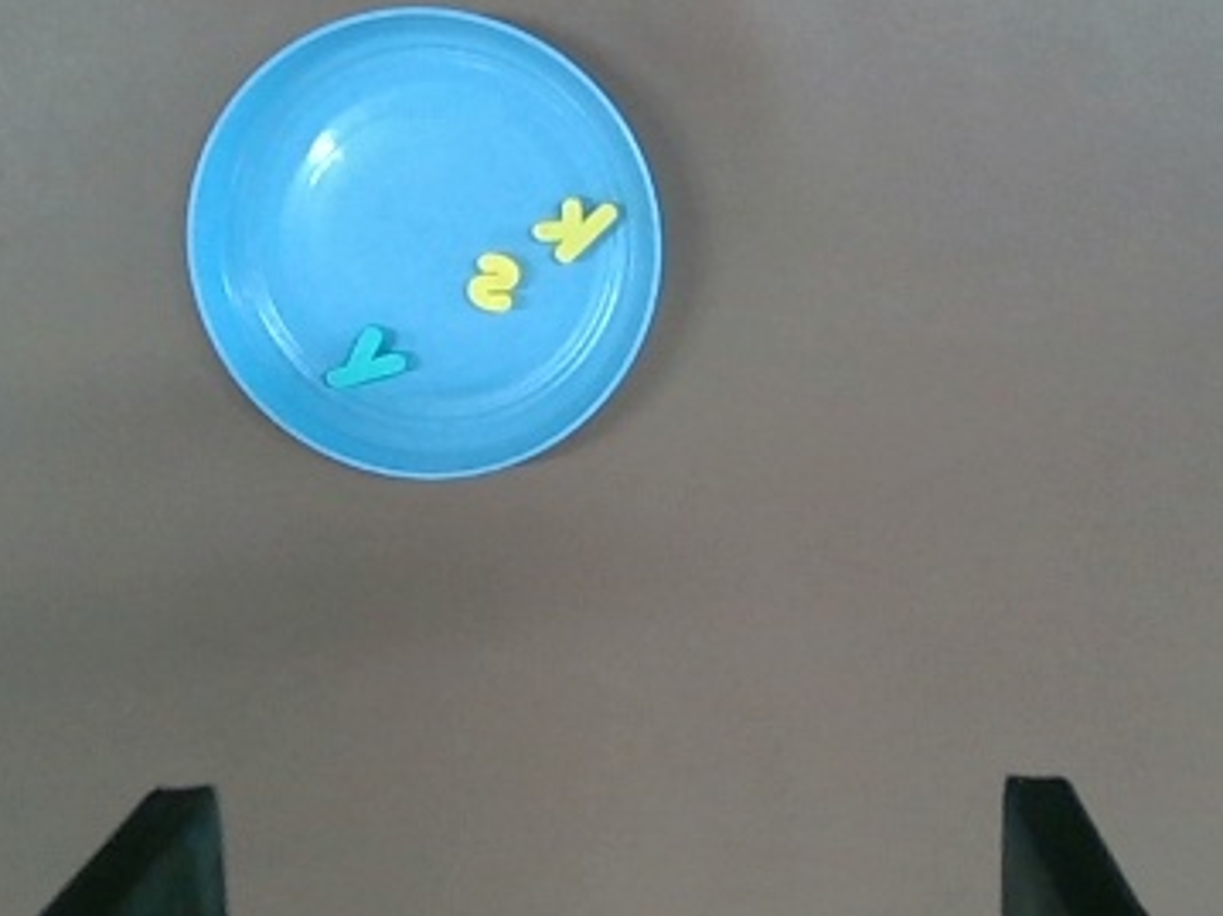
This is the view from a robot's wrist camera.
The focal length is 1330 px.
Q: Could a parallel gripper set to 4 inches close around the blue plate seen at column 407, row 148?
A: no
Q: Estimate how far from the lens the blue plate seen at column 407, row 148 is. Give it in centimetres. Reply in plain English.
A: The blue plate seen at column 407, row 148 lies at roughly 56.3 centimetres from the camera.
